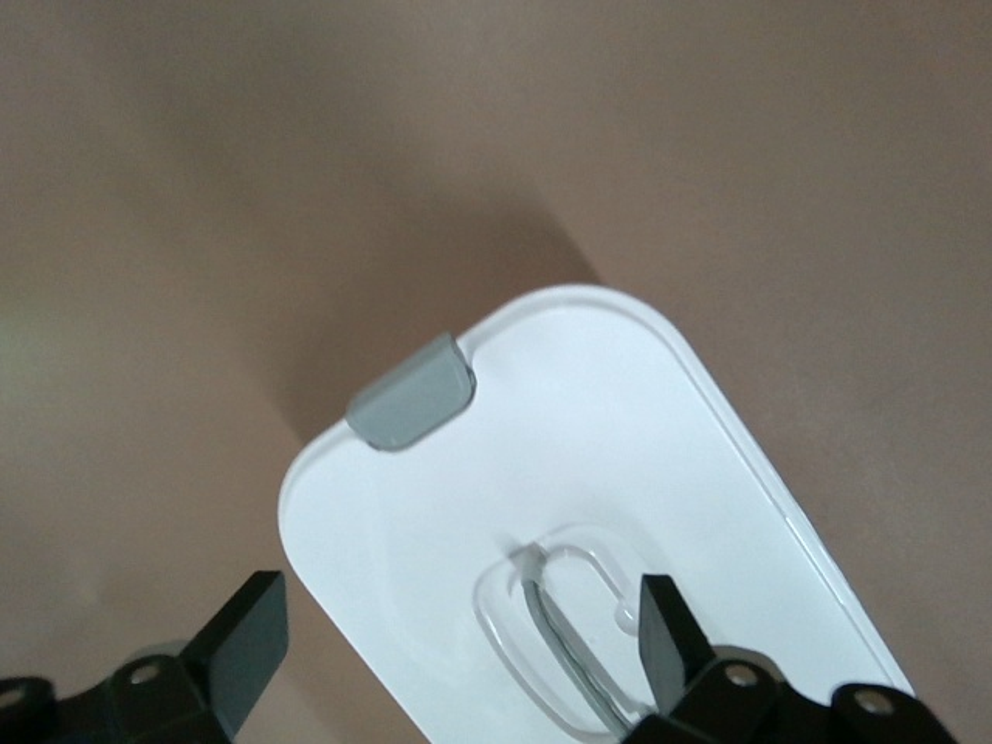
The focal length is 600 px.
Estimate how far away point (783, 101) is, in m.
0.373
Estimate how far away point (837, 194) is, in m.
0.382
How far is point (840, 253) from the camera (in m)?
0.389
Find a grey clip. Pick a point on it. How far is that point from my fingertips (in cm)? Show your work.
Where the fingertips would meet: at (463, 605), depth ≈ 16.4 cm
Grey clip: at (414, 399), depth ≈ 28.1 cm
Forward = object depth − fingertip depth = 28.1 − 16.4 = 11.7 cm
Right of the fingertips ≈ -3.0 cm
Down from the fingertips ≈ -5.3 cm
Straight-line distance = √(forward² + right² + down²) = √(11.7² + (-3.0)² + (-5.3)²) = 13.2 cm
